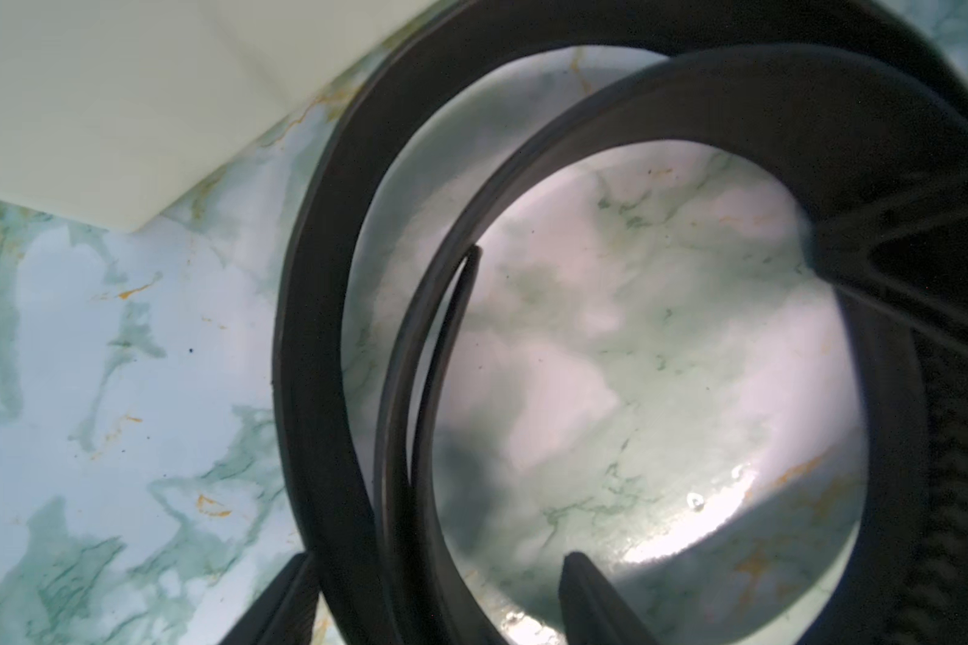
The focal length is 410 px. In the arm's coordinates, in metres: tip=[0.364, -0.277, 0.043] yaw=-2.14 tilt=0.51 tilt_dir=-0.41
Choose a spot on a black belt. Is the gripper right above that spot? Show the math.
Black belt: at (808, 84)
Going straight down, the gripper lands at: (436, 524)
Offset right in the picture ≈ 0.083 m
Offset up in the picture ≈ 0.103 m
Picture right, in the arm's axes = (cos(yaw), sin(yaw)) = (cos(-2.14), sin(-2.14)) = (-0.539, -0.842)
Picture up, in the arm's axes = (-sin(yaw), cos(yaw)) = (0.842, -0.539)
Move = offset right × picture right + offset up × picture up = 0.083 × (-0.539, -0.842) + 0.103 × (0.842, -0.539) = (0.042, -0.125) m
New position = tip + move = (0.364, -0.277) + (0.042, -0.125) = (0.406, -0.402) m
Distance to move = √(0.042² + (-0.125)²) = 0.132 m
Lined up (within 0.02 m)? 0.132 ≥ 0.02, so no
